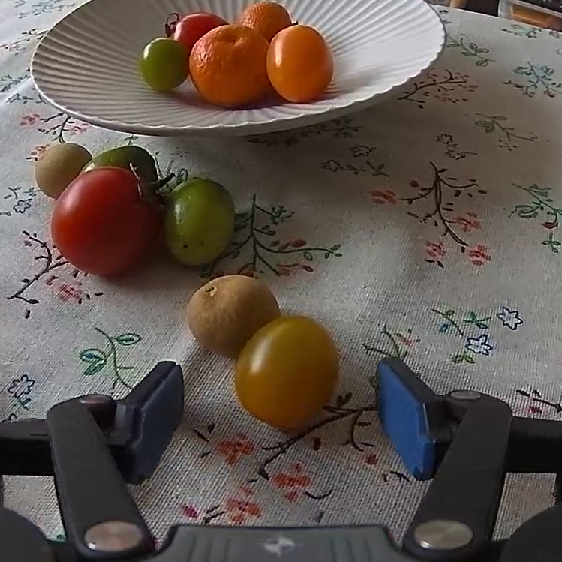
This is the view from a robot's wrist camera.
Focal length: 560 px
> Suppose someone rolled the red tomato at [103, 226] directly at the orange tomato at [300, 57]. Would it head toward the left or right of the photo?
right
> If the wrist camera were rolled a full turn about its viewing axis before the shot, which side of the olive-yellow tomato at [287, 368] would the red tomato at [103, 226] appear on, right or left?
left
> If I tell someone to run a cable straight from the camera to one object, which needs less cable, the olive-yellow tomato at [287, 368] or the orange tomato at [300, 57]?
the olive-yellow tomato
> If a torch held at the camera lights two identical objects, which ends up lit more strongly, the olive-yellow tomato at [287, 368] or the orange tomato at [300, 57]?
the olive-yellow tomato
